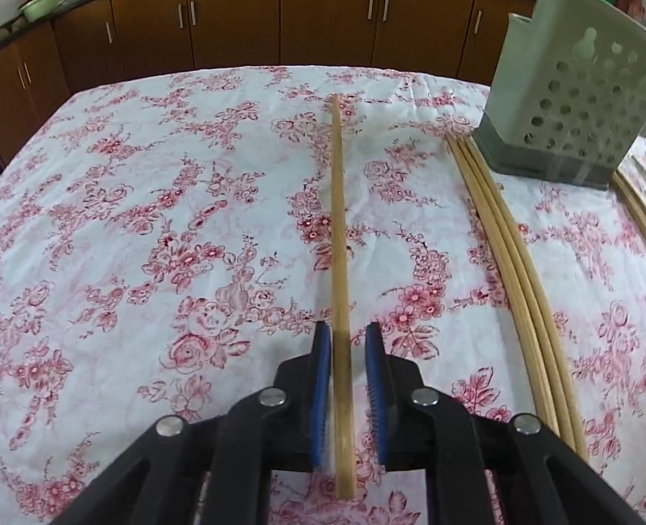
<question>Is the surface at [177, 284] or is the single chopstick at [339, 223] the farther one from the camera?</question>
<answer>The single chopstick at [339, 223]</answer>
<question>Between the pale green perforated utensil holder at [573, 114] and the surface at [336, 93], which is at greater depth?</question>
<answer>The surface at [336, 93]</answer>
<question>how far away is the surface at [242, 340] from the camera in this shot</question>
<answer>13.1 centimetres</answer>
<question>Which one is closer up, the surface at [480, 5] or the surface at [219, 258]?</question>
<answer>The surface at [219, 258]</answer>
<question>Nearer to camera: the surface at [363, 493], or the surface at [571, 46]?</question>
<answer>The surface at [363, 493]</answer>
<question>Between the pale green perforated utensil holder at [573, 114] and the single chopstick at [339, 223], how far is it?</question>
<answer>17.7 centimetres</answer>
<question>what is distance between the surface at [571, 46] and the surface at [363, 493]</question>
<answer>24.4 centimetres</answer>
